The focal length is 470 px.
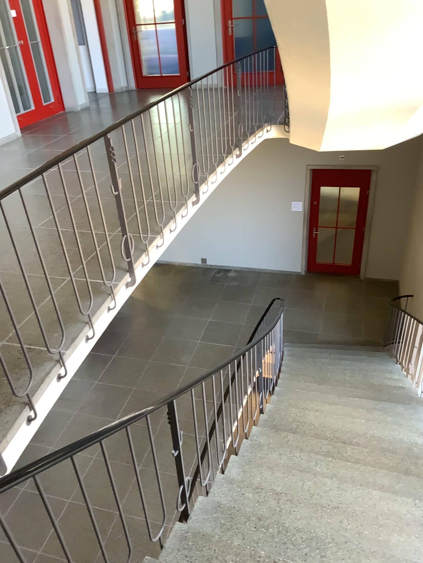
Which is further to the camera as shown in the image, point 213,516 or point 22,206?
point 213,516

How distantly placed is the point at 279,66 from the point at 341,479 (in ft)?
9.88

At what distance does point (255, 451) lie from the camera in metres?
3.52

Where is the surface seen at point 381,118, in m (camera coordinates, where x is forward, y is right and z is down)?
(4.23, 1.54, -1.42)

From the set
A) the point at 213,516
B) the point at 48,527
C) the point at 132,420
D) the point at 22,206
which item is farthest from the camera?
the point at 213,516

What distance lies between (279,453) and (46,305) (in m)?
2.11

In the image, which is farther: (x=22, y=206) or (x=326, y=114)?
(x=326, y=114)

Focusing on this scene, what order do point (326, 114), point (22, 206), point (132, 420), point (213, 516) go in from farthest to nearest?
point (326, 114), point (213, 516), point (22, 206), point (132, 420)

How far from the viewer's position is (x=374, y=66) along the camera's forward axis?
3115mm

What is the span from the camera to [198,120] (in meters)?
4.37

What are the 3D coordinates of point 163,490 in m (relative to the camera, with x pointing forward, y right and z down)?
(2.26, -0.23, 1.04)

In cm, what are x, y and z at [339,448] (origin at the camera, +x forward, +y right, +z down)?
(371, 102, 138)

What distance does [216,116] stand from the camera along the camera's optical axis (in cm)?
462

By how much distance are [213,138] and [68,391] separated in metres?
3.00

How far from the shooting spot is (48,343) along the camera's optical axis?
2.47 metres

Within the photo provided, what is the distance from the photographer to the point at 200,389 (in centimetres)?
262

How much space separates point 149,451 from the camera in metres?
2.08

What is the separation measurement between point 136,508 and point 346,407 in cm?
312

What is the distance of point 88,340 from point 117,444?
37.9 inches

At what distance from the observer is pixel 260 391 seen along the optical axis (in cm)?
416

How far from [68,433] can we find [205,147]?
10.1ft

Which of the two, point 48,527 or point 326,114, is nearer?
point 48,527

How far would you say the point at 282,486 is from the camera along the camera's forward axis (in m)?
3.05
